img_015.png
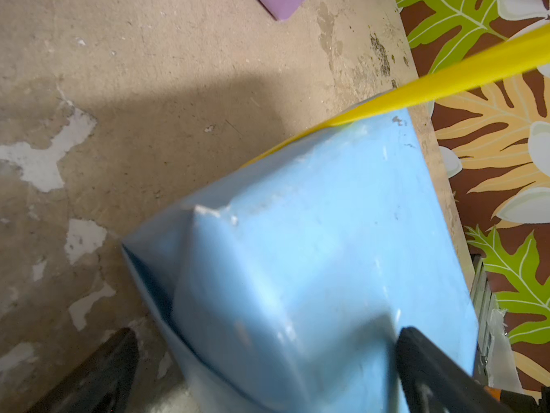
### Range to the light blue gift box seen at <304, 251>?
3 inches

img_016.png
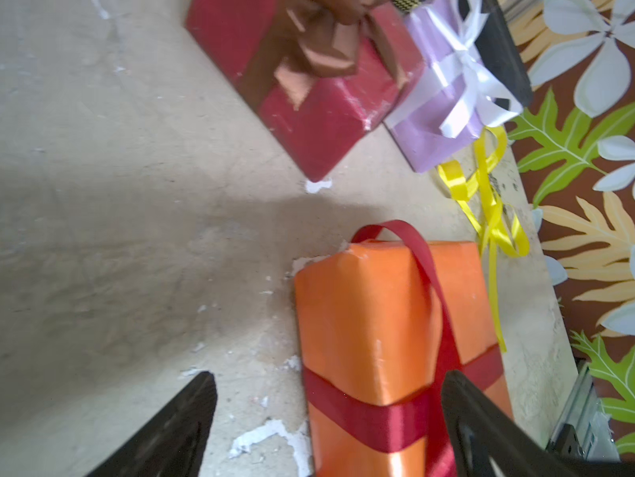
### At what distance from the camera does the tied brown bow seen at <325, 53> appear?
5 inches

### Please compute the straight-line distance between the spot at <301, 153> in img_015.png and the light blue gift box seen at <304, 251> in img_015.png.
1 inch

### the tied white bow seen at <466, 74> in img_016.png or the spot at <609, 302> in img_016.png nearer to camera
The tied white bow seen at <466, 74> in img_016.png

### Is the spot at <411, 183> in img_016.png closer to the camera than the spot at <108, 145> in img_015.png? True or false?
False

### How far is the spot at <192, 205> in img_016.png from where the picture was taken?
7 inches

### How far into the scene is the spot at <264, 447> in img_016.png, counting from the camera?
7 inches

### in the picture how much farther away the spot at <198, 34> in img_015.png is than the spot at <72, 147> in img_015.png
2 inches

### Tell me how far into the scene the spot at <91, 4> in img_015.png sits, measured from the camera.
5 inches

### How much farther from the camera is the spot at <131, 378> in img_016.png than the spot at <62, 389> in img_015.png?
3 inches

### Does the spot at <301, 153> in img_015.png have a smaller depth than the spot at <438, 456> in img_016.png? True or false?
True

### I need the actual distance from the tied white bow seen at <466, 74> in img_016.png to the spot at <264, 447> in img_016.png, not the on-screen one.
13 inches

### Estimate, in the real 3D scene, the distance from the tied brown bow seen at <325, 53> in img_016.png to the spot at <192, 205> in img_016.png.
5 inches

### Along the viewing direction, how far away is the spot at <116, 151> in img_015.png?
5 inches

